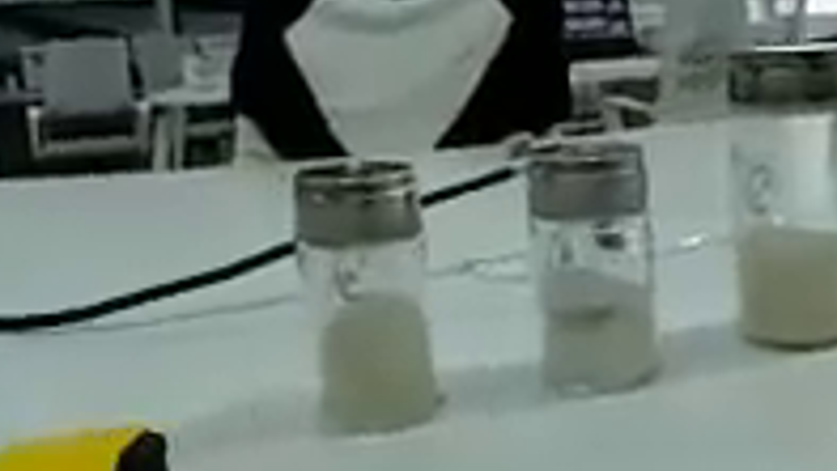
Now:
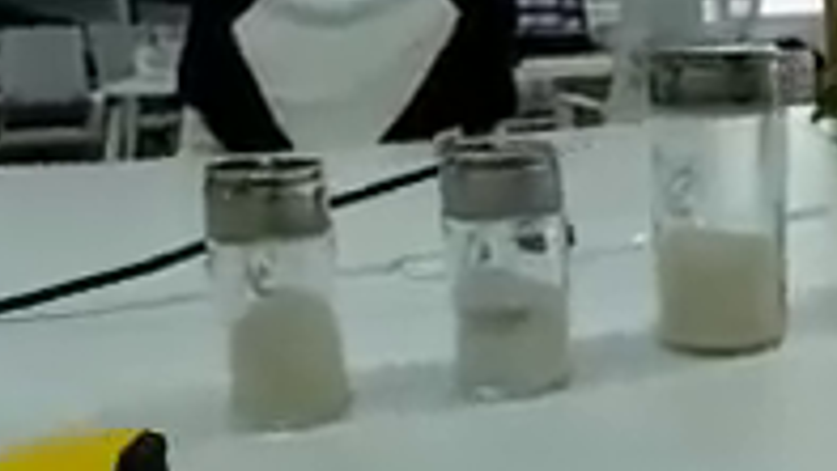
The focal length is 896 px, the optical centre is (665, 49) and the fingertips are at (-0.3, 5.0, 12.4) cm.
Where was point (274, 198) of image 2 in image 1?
[366, 202]
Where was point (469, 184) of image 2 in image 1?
[556, 185]
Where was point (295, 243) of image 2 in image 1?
[385, 247]
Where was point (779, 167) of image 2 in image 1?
out of view
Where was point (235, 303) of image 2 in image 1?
[325, 307]
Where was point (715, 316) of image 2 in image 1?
[795, 311]
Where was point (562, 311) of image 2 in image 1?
[648, 309]
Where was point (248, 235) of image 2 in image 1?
[339, 239]
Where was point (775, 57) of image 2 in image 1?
out of view
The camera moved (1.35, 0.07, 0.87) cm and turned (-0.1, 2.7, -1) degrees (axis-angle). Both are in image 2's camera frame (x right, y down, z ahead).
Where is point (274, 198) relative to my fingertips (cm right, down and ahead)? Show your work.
Same point in image 1: (366, 202)
Lens distortion: too large to triangulate
Depth ≈ 26.3 cm
Right of the camera ≈ -12.5 cm
Down from the camera ≈ 4.7 cm
From the fingertips = (right, down, depth) − fingertips = (-12.5, 4.7, 26.3) − (-0.3, 5.0, 12.4) = (-12.2, -0.3, 13.9) cm
Would closing now pinch that exact spot? no
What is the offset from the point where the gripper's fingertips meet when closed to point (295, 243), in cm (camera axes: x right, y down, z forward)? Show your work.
Same point in image 1: (385, 247)
Lens distortion: too large to triangulate
Depth ≈ 26.6 cm
Right of the camera ≈ -11.9 cm
Down from the camera ≈ 6.3 cm
From the fingertips = (right, down, depth) − fingertips = (-11.9, 6.3, 26.6) − (-0.3, 5.0, 12.4) = (-11.6, 1.3, 14.2) cm
Would closing now pinch that exact spot? no
